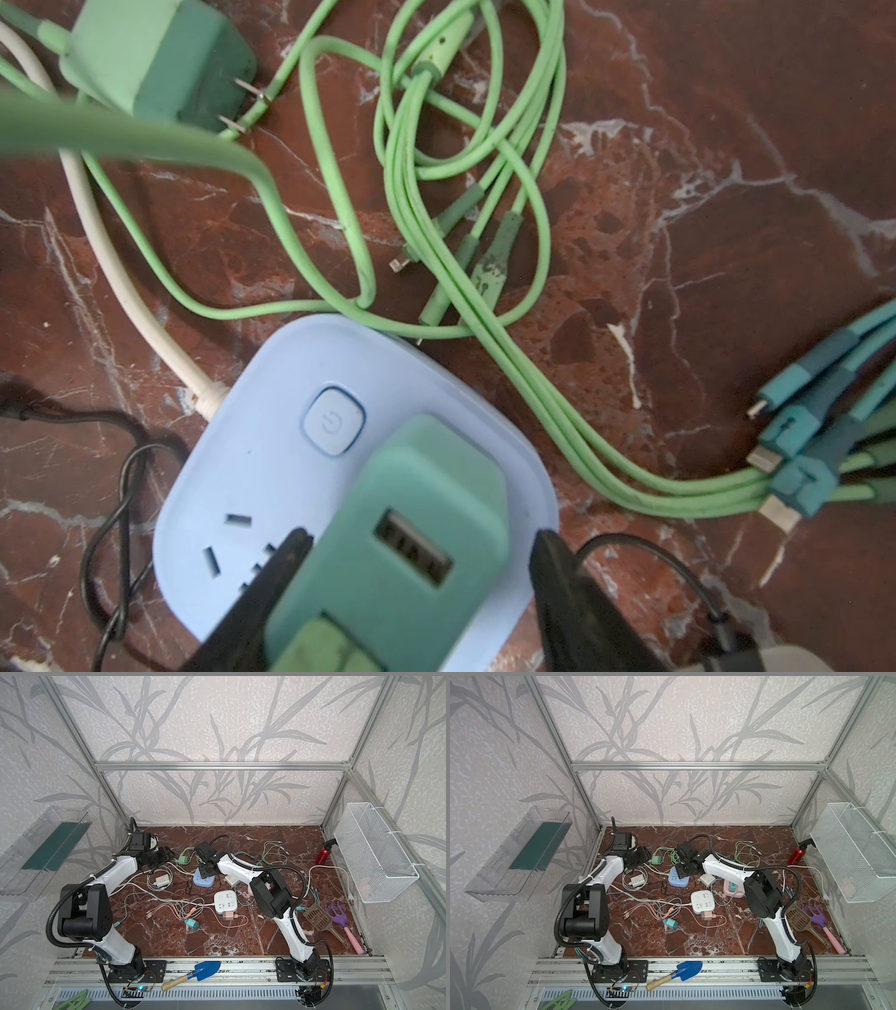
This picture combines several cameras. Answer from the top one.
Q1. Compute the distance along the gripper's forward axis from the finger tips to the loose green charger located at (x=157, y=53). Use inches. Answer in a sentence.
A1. To be level with the loose green charger located at (x=157, y=53), the gripper must still advance 3.4 in.

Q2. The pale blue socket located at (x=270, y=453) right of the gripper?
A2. No

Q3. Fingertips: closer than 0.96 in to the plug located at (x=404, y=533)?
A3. No

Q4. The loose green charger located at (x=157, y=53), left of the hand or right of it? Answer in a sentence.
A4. The loose green charger located at (x=157, y=53) lies to the gripper's left.

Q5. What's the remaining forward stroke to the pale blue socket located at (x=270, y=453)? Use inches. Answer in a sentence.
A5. To be level with the pale blue socket located at (x=270, y=453), the gripper must still advance 0.9 in.

